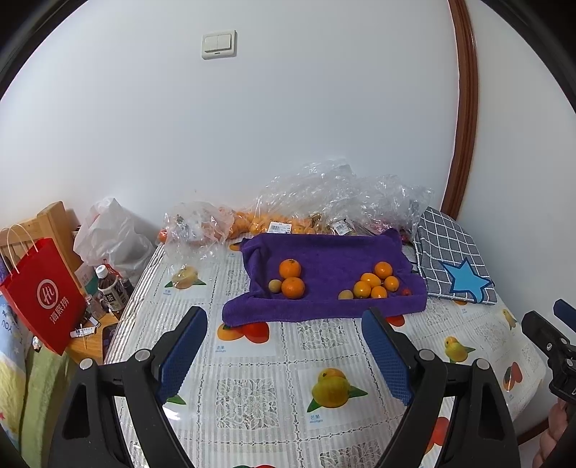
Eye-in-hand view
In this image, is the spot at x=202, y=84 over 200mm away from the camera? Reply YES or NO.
YES
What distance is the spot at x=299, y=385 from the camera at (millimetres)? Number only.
261
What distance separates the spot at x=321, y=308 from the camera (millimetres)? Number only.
349
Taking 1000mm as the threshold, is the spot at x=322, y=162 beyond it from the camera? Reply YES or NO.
NO
